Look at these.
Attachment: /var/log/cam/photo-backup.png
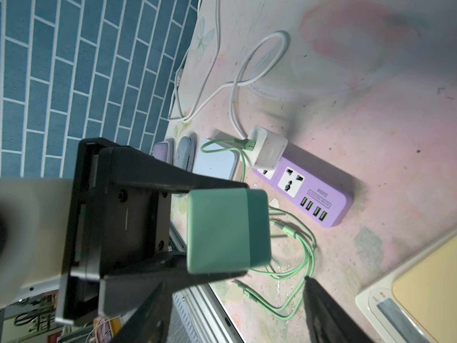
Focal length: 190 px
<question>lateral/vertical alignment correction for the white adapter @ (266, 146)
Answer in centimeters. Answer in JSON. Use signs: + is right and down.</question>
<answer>{"right_cm": 4.5, "down_cm": -0.3}</answer>
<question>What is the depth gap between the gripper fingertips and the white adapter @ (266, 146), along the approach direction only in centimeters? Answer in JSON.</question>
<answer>{"estimate_cm": 20.0}</answer>
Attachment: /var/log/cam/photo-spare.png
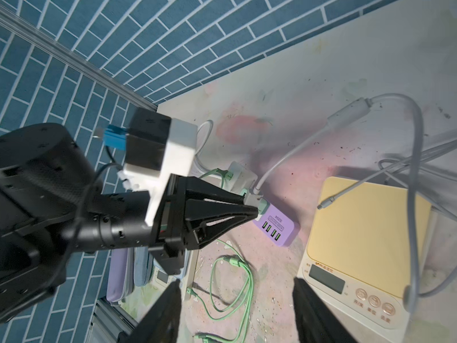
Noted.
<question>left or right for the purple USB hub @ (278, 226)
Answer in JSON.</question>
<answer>{"estimate": "right"}</answer>
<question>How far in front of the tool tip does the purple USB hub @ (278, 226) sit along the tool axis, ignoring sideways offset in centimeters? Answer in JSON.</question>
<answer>{"estimate_cm": 20.8}</answer>
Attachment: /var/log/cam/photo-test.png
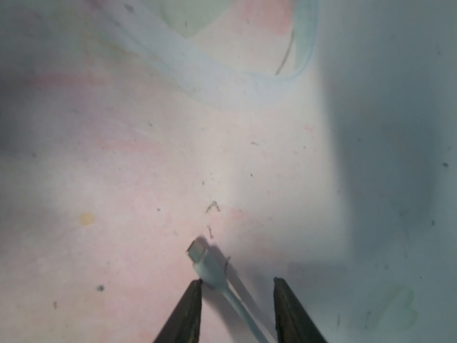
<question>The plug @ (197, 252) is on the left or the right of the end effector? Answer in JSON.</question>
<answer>{"estimate": "left"}</answer>
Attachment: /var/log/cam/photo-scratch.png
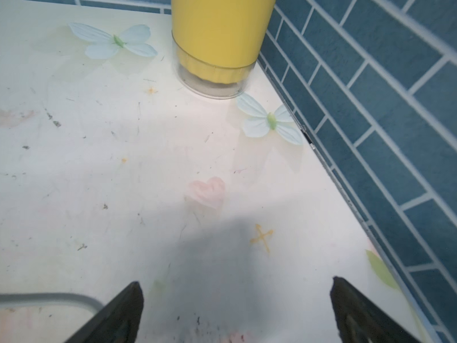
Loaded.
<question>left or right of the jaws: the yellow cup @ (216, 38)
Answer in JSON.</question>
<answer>{"estimate": "left"}</answer>
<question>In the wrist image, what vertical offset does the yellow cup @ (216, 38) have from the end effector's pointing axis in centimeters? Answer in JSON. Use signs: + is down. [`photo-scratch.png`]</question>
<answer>{"down_cm": -11.9}</answer>
